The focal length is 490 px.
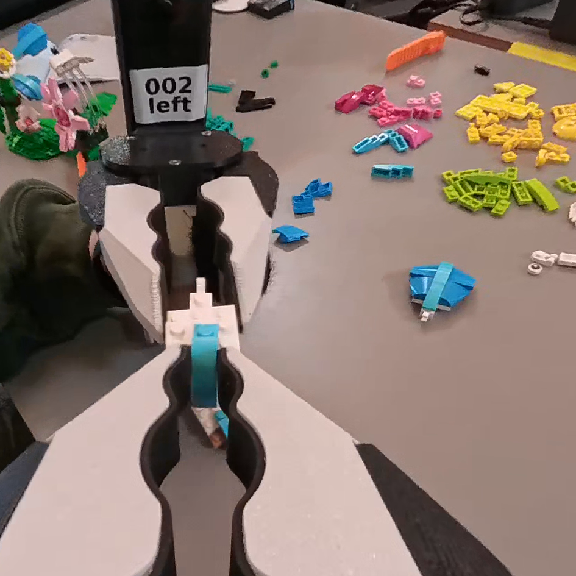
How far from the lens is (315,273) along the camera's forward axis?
381 millimetres

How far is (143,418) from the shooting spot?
0.315 ft

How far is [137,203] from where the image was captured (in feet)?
0.73

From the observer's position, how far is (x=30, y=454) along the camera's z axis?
0.08 m

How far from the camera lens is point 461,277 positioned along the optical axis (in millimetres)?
354

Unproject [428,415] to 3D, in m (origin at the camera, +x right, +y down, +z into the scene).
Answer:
(0.078, 0.076, 0.291)

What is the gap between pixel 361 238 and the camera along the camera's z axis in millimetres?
407

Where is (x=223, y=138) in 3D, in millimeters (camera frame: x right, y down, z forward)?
(-38, -76, 281)

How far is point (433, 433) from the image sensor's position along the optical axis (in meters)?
0.28

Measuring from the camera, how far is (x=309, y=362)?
1.054 ft

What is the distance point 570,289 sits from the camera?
359mm
